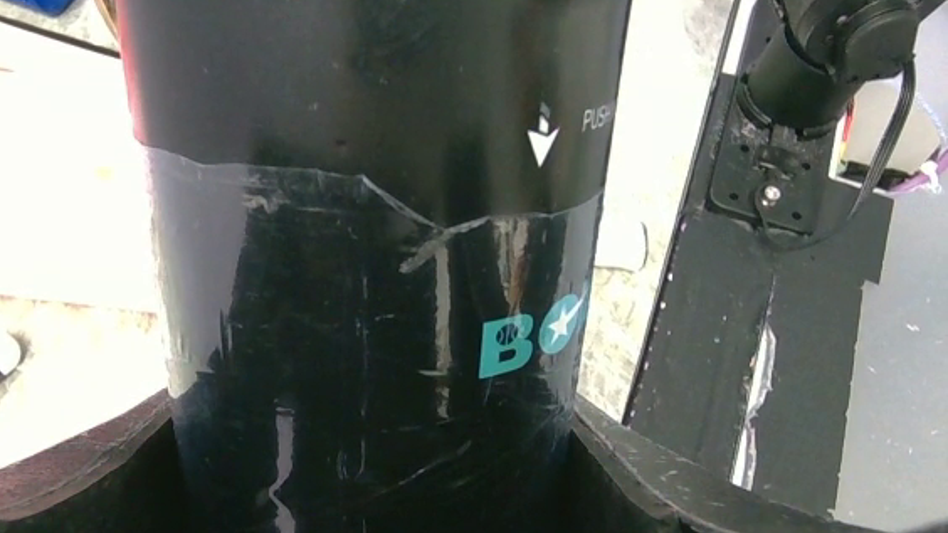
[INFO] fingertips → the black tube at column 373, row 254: 8 centimeters
